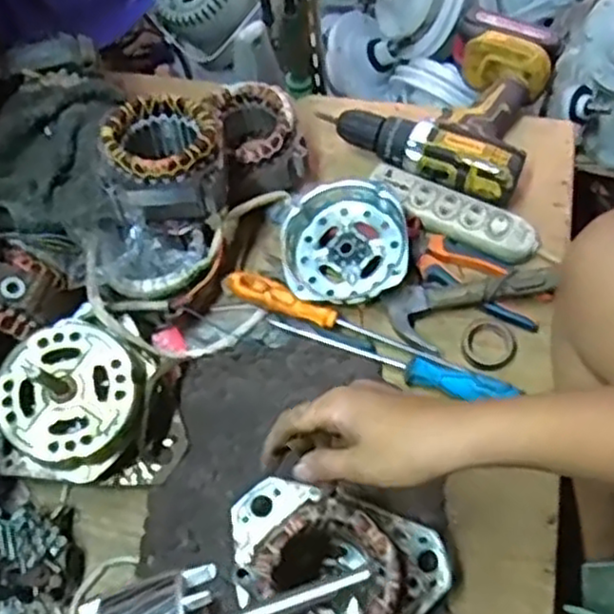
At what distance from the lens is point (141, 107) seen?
2.207 feet

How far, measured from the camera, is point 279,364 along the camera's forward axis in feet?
2.15

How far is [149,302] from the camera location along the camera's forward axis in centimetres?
67.1

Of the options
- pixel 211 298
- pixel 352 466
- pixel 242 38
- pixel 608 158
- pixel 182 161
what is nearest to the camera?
pixel 352 466

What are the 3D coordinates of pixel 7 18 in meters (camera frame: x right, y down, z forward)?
(-0.321, -0.309, 0.800)

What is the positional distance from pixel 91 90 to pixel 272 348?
310 mm

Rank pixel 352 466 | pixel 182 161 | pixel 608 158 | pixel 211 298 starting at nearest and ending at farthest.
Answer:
pixel 352 466 → pixel 182 161 → pixel 211 298 → pixel 608 158

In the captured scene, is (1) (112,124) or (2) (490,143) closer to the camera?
(1) (112,124)

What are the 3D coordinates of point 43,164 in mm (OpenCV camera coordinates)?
(-237, -128, 668)

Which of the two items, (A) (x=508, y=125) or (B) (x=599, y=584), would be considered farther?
(A) (x=508, y=125)

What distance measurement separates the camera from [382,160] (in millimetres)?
760

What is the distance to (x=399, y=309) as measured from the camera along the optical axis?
684 mm

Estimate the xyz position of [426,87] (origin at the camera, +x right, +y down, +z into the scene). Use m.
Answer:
(0.145, -0.265, 0.877)

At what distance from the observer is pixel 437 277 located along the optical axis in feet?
2.33

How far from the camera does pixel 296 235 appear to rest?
2.385 feet

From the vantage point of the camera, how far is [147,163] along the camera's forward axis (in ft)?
2.04

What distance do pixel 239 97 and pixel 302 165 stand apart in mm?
96

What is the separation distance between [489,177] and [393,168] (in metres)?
0.10

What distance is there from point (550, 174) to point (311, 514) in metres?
0.45

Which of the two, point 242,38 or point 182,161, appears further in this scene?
point 242,38

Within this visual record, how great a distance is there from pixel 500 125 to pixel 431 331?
244 mm

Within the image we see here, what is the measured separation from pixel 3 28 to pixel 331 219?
416 millimetres

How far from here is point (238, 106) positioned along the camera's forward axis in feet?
2.49
